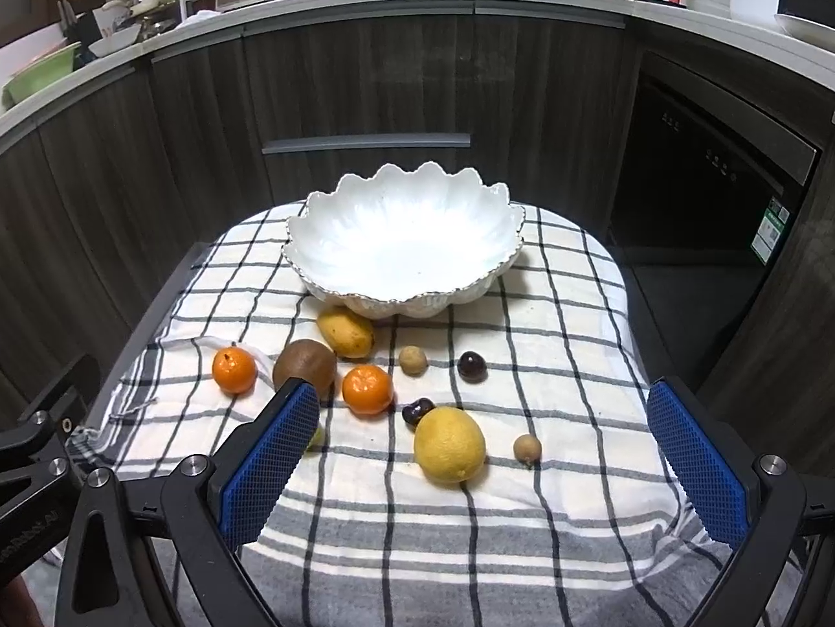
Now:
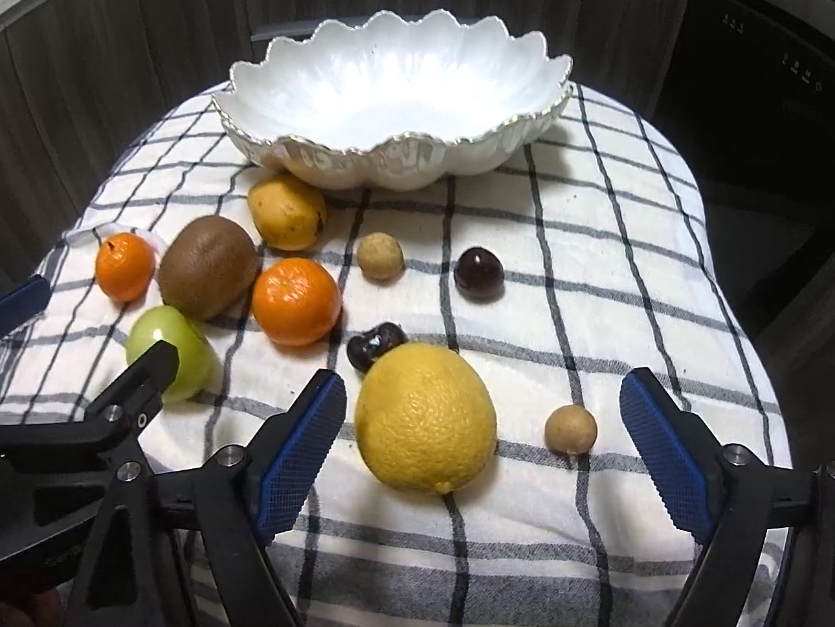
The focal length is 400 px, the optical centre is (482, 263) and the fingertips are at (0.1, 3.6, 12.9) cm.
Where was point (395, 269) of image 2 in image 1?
[422, 367]
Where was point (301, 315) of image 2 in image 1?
[375, 397]
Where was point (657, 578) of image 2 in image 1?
[586, 529]
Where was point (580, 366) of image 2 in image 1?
[533, 415]
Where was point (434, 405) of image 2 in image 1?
[455, 433]
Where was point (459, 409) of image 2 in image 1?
[467, 434]
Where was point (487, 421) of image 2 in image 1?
[480, 440]
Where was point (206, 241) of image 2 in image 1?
[309, 356]
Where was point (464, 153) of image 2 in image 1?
[458, 295]
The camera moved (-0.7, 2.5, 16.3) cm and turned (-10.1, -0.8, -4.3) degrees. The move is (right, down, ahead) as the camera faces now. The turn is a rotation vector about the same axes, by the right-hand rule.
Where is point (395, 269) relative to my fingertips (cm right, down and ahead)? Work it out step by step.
Same point in image 1: (422, 367)
Lens distortion: small
With the camera's turn undone = (422, 367) rotated by (10.1, 0.8, 4.3) degrees = (425, 290)
Shift in x = 425 - 395 = 30 px
Pixels from centre = 425 - 482 = -57 px
Depth = (focal length * move right - pixels from centre * move ahead) / shift = (400 * (-0.7) - (-57) * 16.3) / 30 = (-280 - (-929.1)) / 30 = 649.1 / 30 = 21.6 cm
Right of the camera = (x - centre x) * depth / focal length = (395 - 482) * 21.6 / 400 = -4.7 cm
Down from the camera = (y - centre y) * depth / focal length = (269 - 263) * 21.6 / 400 = 0.3 cm
Offset = (right, down, depth) - fingertips = (-4.7, 0.3, 21.6) - (0.1, 3.6, 12.9) = (-4.8, -3.3, 8.7) cm
Between the fingers? no
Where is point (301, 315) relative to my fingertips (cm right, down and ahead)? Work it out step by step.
Same point in image 1: (375, 397)
Lens distortion: small
With the camera's turn undone = (375, 397) rotated by (10.1, 0.8, 4.3) degrees = (378, 314)
Shift in x = 378 - 301 = 77 px
Pixels from centre = 378 - 482 = -104 px
Depth = (focal length * move right - pixels from centre * move ahead) / shift = (400 * (-0.7) - (-104) * 16.3) / 77 = (-280 - (-1695.2)) / 77 = 1415.2 / 77 = 18.4 cm
Right of the camera ≈ -9.0 cm
Down from the camera ≈ 2.6 cm
Offset = (right, down, depth) - fingertips = (-9.0, 2.6, 18.4) - (0.1, 3.6, 12.9) = (-9.1, -1.0, 5.5) cm
Between the fingers? no
